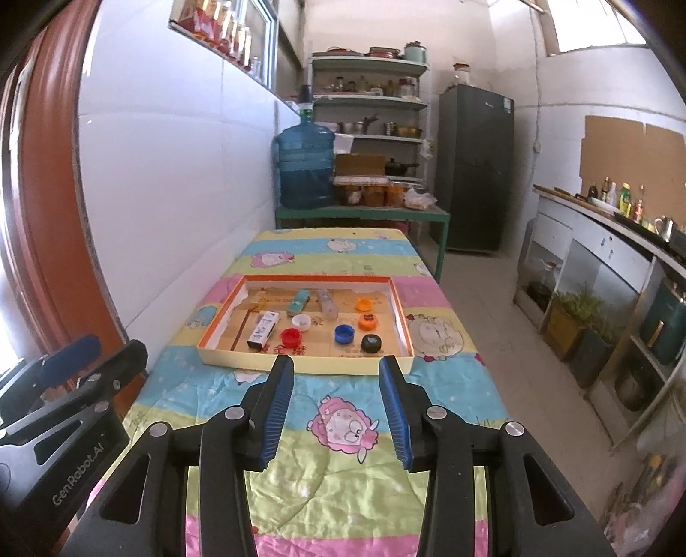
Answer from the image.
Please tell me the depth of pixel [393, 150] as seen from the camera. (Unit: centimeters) approx. 214.5 cm
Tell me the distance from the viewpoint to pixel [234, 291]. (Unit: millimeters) approx. 475 mm
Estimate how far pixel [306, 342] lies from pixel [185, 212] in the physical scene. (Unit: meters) approx. 0.345 m
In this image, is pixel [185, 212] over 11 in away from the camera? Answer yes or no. yes
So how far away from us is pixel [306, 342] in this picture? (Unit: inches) approx. 15.5 in
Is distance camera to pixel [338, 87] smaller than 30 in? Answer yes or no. no
